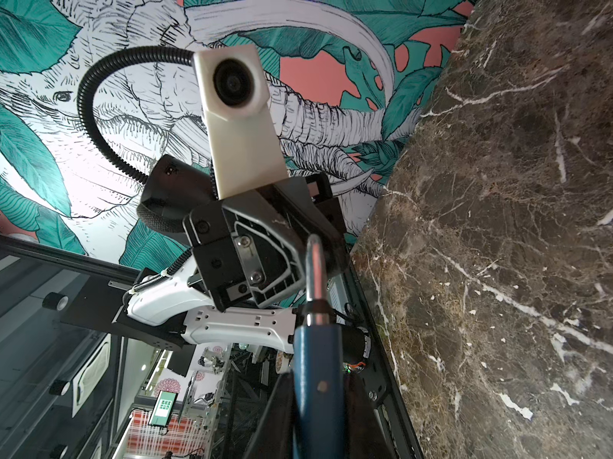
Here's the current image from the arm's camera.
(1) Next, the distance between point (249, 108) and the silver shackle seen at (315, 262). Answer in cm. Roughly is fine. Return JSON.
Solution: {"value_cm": 10}
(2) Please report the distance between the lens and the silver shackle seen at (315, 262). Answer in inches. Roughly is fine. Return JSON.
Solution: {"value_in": 3}
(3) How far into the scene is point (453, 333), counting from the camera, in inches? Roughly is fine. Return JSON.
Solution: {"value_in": 12}
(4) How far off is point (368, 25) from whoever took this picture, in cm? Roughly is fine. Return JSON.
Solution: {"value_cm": 54}
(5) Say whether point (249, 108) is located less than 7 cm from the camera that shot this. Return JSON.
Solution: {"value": false}
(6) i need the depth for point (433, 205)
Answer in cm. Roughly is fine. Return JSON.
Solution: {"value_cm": 43}
